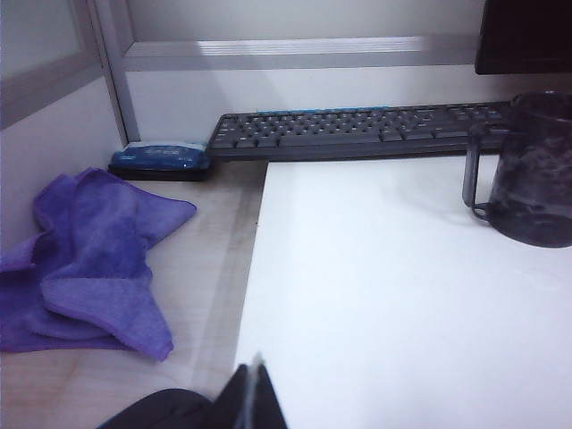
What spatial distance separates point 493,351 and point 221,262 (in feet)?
0.819

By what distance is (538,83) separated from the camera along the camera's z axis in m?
0.545

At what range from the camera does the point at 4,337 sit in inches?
12.06

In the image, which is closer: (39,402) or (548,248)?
(39,402)

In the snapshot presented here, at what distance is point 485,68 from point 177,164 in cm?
39.0

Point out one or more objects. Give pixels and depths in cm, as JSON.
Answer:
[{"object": "small blue-topped box", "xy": [160, 159], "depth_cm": 54.4}, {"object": "crumpled purple cloth", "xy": [86, 260], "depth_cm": 33.7}, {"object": "white table", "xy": [374, 294], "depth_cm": 27.0}, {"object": "black keyboard", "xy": [357, 130], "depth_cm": 47.9}]

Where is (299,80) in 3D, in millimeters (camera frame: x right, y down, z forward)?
(9, -184, 555)

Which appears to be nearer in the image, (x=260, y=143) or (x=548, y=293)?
(x=548, y=293)

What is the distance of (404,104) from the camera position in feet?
1.849

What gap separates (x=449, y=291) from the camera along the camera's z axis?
27.0 cm

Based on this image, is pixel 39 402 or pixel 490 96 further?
pixel 490 96

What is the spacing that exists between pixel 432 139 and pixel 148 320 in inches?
13.33

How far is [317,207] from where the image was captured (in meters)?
0.370

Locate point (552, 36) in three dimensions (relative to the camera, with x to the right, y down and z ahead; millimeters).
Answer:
(275, -191, 431)

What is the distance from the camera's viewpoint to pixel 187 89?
566 mm

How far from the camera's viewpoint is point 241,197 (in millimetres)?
507

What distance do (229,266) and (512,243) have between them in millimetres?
244

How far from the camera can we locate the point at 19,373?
0.289 m
